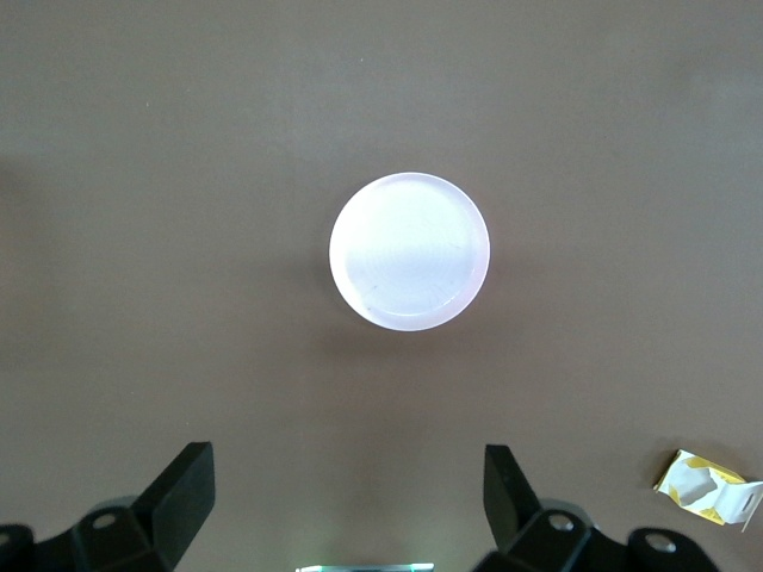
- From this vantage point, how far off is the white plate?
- Approximately 54.6 cm.
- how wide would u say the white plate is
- Approximately 18.3 cm.
